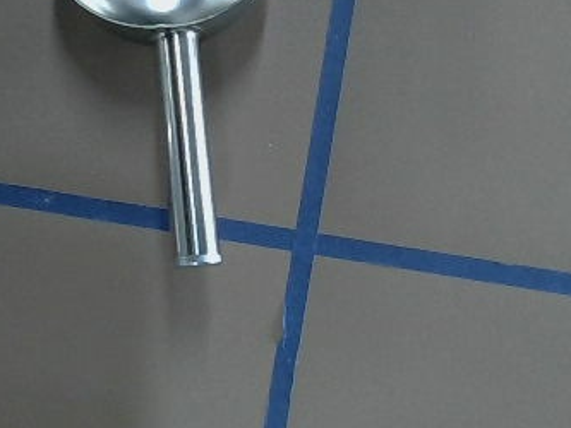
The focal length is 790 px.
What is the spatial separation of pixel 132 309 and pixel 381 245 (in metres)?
0.12

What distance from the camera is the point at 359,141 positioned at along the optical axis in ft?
1.19

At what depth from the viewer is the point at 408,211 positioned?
365mm

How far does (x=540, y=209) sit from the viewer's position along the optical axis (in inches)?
14.57

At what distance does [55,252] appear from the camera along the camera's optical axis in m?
0.35

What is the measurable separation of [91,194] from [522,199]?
0.19 metres

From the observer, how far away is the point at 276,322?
0.36m

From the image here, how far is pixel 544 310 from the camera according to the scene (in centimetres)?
36.9

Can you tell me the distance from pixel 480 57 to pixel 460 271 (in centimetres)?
9.7

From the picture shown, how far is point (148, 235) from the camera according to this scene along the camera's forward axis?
1.164ft

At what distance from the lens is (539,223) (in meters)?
0.37

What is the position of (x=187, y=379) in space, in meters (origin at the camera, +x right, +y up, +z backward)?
(-0.044, -0.074, -0.355)

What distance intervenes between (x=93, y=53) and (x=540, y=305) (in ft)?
0.76

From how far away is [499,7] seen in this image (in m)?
0.37

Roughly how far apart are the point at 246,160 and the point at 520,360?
0.497 feet

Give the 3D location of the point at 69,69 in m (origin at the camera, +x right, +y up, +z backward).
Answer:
(-0.098, 0.066, -0.353)

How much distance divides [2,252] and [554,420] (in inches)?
10.16

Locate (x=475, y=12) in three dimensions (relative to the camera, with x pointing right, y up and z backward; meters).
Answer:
(0.086, 0.092, -0.369)
